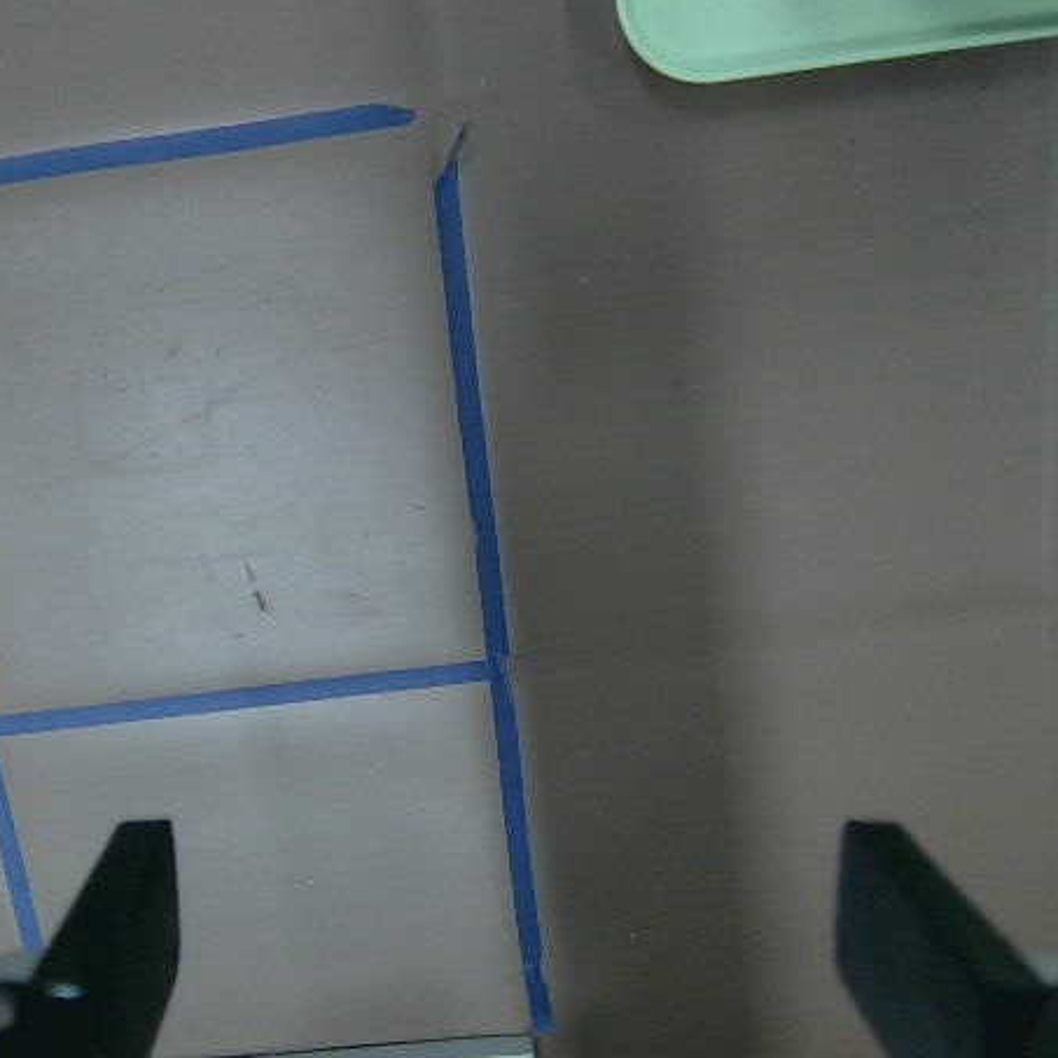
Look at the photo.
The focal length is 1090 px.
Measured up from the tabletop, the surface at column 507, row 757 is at 0.0 centimetres.
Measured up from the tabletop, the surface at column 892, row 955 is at 35.4 centimetres.
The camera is 45.8 centimetres above the tabletop.
